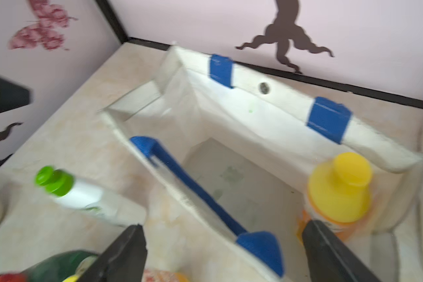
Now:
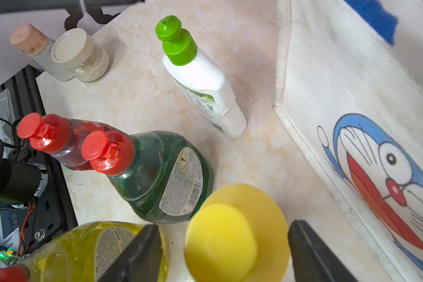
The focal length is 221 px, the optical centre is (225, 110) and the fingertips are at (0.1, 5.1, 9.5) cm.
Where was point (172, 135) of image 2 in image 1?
[68, 254]
